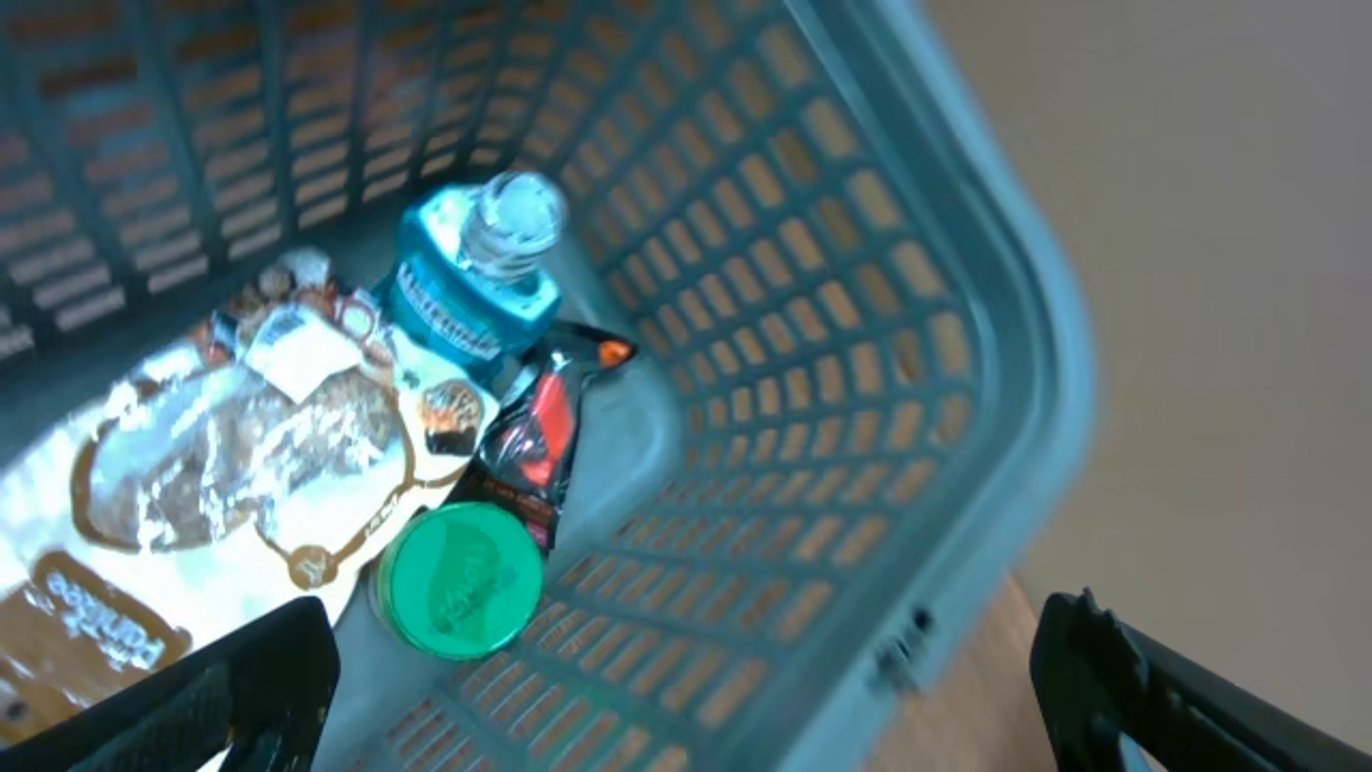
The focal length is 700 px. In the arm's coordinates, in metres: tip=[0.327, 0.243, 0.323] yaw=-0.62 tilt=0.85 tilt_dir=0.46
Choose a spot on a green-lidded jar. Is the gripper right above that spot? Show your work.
Green-lidded jar: pixel (459, 567)
Where the gripper would land: (420, 595)
Gap right in the image ≈ 0.015 m
Gap up in the image ≈ 0.011 m
Image right, in the arm's axes = (cos(yaw), sin(yaw)) = (cos(-0.62), sin(-0.62)) = (0.814, -0.581)
Image up, in the arm's axes = (-sin(yaw), cos(yaw)) = (0.581, 0.814)
Move = gap right * image right + gap up * image up = 0.015 * (0.814, -0.581) + 0.011 * (0.581, 0.814) = (0.019, 0.000) m
Target = tip + move = (0.327, 0.243) + (0.019, 0.000) = (0.346, 0.243) m
Distance to move = sqrt(0.019^2 + 0.000^2) = 0.019 m
Lined up (within 0.02 m)? 0.019 < 0.02, so yes
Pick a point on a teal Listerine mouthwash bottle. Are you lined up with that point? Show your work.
Teal Listerine mouthwash bottle: pixel (474, 297)
Where the gripper would land: (420, 595)
Gap right in the image ≈ 0.005 m
Gap up in the image ≈ 0.122 m
Image right, in the arm's axes = (cos(yaw), sin(yaw)) = (cos(-0.62), sin(-0.62)) = (0.814, -0.581)
Image up, in the arm's axes = (-sin(yaw), cos(yaw)) = (0.581, 0.814)
Move = gap right * image right + gap up * image up = 0.005 * (0.814, -0.581) + 0.122 * (0.581, 0.814) = (0.075, 0.096) m
Target = tip + move = (0.327, 0.243) + (0.075, 0.096) = (0.402, 0.339) m
Distance to move = sqrt(0.075^2 + 0.096^2) = 0.122 m
Lined up (within 0.02 m)? 0.122 >= 0.02, so no
